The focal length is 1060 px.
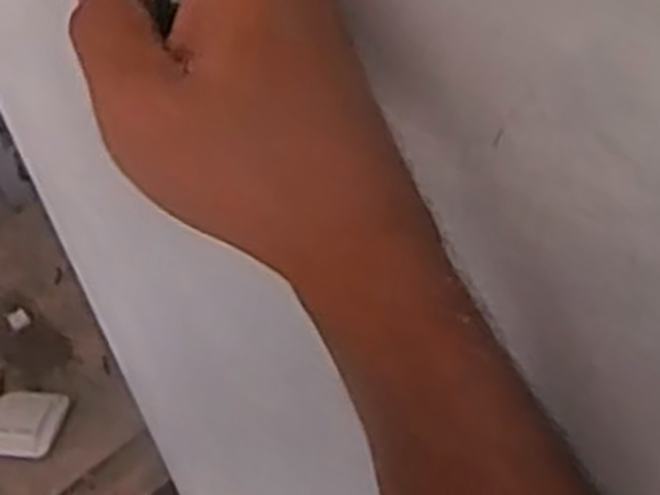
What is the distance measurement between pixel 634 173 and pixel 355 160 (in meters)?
0.074

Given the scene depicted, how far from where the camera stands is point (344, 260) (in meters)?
0.292

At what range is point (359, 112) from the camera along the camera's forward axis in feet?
0.948

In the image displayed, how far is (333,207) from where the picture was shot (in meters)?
0.289

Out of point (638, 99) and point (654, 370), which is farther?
point (654, 370)

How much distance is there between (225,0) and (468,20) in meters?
0.066

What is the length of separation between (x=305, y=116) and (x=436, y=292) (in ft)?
0.207

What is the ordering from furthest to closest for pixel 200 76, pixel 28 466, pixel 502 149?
pixel 28 466
pixel 502 149
pixel 200 76

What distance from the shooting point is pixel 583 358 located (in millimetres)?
347

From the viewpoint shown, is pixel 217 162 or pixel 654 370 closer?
pixel 217 162

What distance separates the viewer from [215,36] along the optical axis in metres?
0.272

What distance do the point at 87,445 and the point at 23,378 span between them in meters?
0.122

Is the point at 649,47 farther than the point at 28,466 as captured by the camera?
No

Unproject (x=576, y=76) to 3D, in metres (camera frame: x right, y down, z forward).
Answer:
(0.063, -0.043, 0.266)

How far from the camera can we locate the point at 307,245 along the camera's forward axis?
0.953 ft

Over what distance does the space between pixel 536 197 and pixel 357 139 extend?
6.1 centimetres

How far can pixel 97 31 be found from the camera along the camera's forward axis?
283mm

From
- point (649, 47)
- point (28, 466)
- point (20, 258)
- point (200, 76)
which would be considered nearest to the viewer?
point (649, 47)

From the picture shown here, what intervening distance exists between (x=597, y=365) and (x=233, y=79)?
0.156 m

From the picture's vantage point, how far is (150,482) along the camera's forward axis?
1120 millimetres

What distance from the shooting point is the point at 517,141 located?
30.1 cm

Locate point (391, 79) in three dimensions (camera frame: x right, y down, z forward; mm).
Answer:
(19, -53, 331)

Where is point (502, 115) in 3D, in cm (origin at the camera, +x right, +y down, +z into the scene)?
(4.9, -3.8, 29.9)
